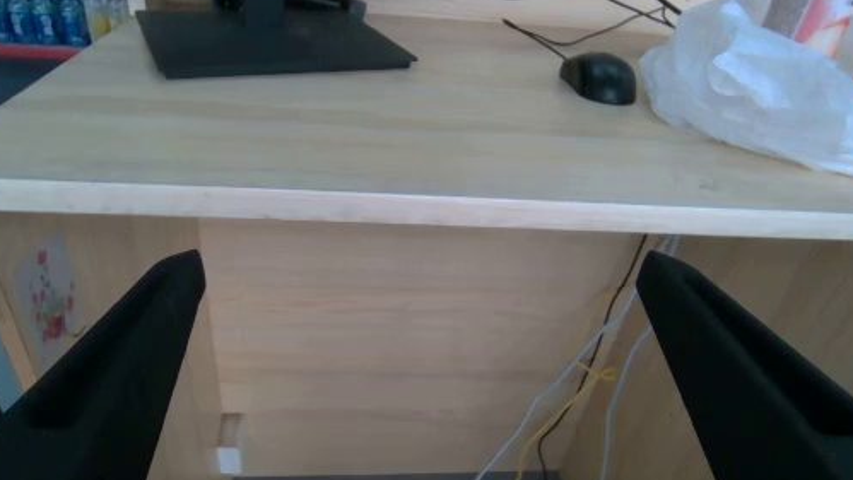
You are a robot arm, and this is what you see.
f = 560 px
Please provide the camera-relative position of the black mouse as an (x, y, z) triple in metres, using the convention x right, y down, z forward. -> 0.192, -0.195, 0.489
